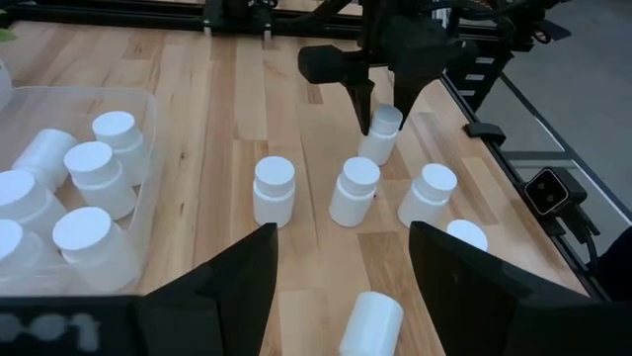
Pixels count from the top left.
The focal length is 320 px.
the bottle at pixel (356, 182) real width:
4 cm.
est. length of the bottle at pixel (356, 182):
8 cm.
